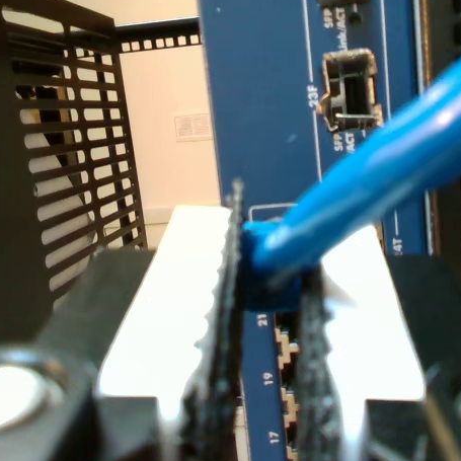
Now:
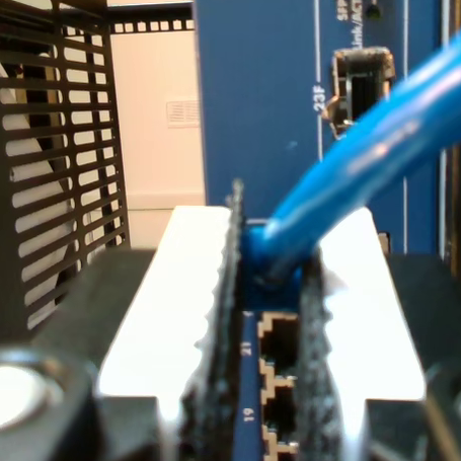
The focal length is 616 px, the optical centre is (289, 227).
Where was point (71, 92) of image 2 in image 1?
[86, 110]
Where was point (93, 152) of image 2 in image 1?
[109, 166]
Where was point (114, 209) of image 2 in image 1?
[132, 220]
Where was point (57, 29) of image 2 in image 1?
[69, 51]
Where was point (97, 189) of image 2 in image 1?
[115, 202]
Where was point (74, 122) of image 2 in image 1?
[90, 138]
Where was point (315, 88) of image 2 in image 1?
[309, 88]
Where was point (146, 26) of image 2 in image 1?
[152, 44]
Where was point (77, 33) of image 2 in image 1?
[88, 54]
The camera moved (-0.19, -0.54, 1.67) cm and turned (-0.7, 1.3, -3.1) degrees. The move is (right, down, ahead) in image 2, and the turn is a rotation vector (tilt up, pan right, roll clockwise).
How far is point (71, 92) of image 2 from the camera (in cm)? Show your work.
Same point in image 1: (86, 110)
Lens distortion: small
Corrected for the turn = (86, 110) rotated by (0.7, -1.3, 3.1) degrees = (77, 90)
Shift in x = 77 - 71 = 6 px, too small to triangulate
Estimated depth ≈ 43.6 cm
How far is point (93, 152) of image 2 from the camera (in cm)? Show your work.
Same point in image 1: (109, 166)
Lens distortion: small
Corrected for the turn = (109, 166) rotated by (0.7, -1.3, 3.1) degrees = (97, 148)
Shift in x = 97 - 93 = 4 px, too small to triangulate
Estimated depth ≈ 47.4 cm
